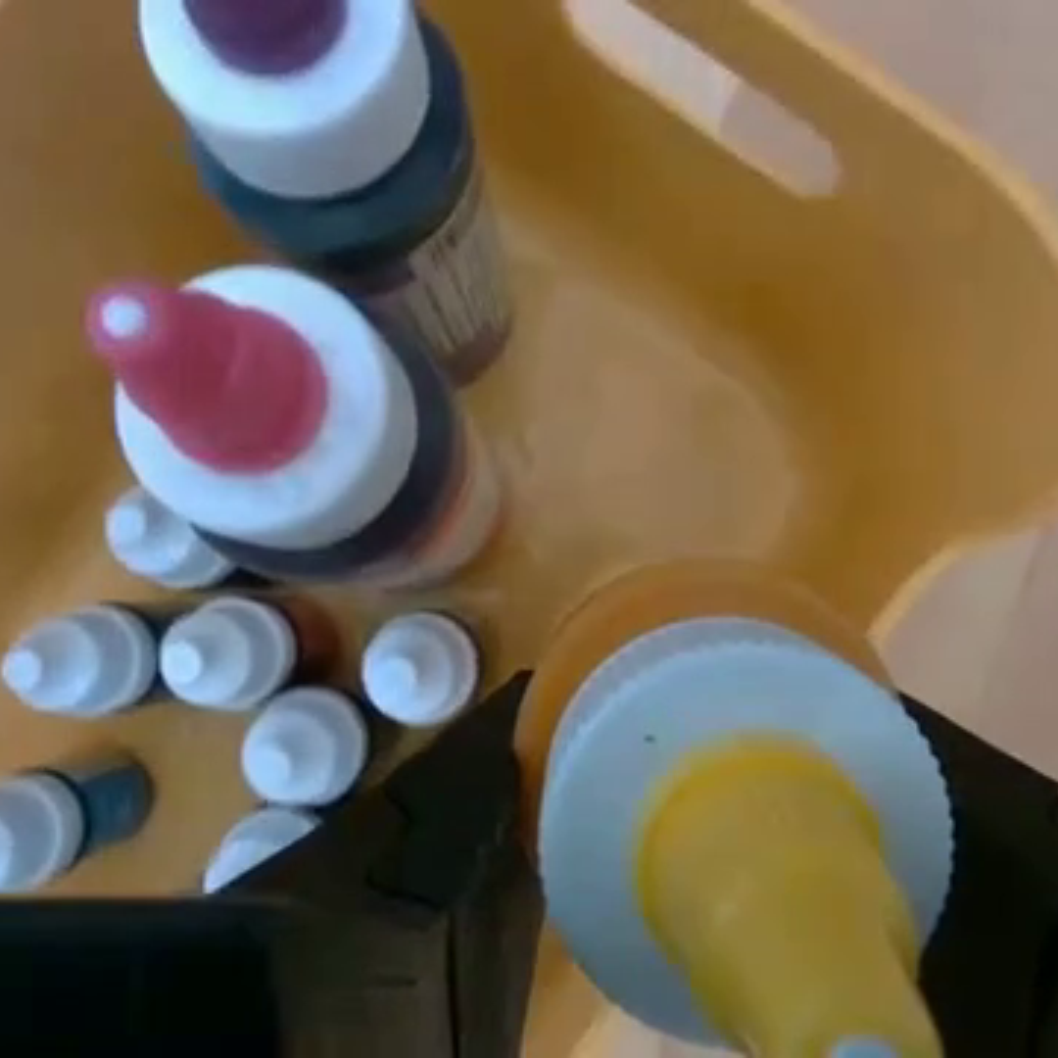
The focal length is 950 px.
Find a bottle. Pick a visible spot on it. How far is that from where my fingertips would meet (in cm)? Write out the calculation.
Where the fingertips would meet: at (692, 705), depth ≈ 11.0 cm
Bottle: at (312, 86), depth ≈ 9.5 cm
Forward = object depth - fingertip depth = 9.5 - 11.0 = -1.5 cm
Right of the fingertips ≈ -3.9 cm
Down from the fingertips ≈ -6.4 cm
Total distance = √(forward² + right² + down²) = √((-1.5)² + (-3.9)² + (-6.4)²) = 7.6 cm
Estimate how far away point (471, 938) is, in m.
0.060
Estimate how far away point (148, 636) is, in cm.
15.9
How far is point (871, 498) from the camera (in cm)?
17.1
